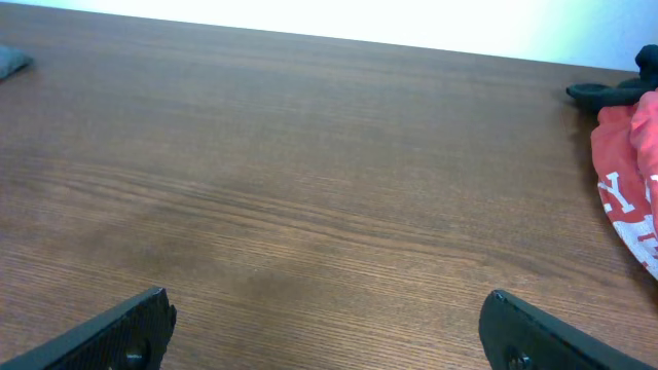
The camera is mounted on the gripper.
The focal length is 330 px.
Measure the sideways offset of the red garment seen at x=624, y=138 from the jaws.
(A) left 11.8 inches (B) right 11.8 inches
B
remaining end effector advance to the red garment?
(A) 9.9 inches (B) 16.0 inches
A
